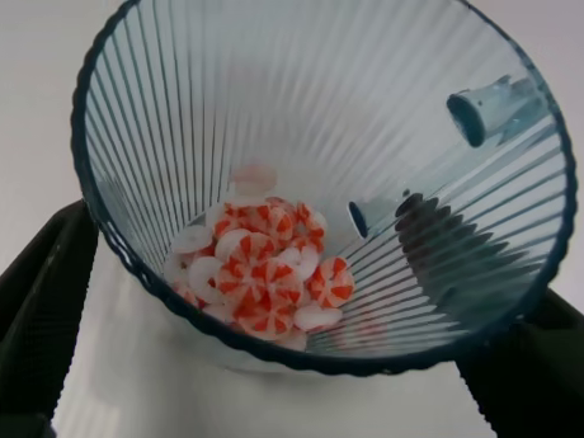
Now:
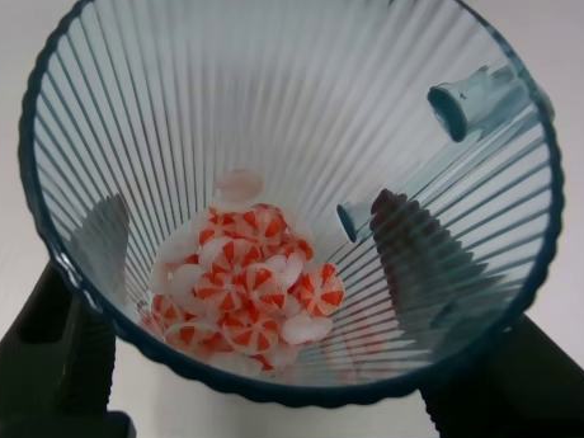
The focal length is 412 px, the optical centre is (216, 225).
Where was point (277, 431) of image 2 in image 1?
[256, 422]
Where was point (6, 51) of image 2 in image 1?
out of view
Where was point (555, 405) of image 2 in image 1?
on the gripper
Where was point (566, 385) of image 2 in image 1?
on the gripper
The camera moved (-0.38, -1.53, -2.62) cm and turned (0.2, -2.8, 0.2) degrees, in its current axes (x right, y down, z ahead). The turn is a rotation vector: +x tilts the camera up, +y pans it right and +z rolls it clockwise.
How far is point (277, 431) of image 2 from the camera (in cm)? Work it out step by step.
Same point in image 1: (256, 422)
Lens distortion: small
With the camera's turn undone = (256, 422) rotated by (-0.2, 2.8, -0.2) degrees = (277, 425)
Disparity in y = 425 − 431 = -6 px, too small to triangulate
Depth by eye ≈ 17.4 cm
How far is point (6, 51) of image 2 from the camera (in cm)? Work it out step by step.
Same point in image 1: out of view, so can't triangulate
Depth by eye ≈ 25.5 cm
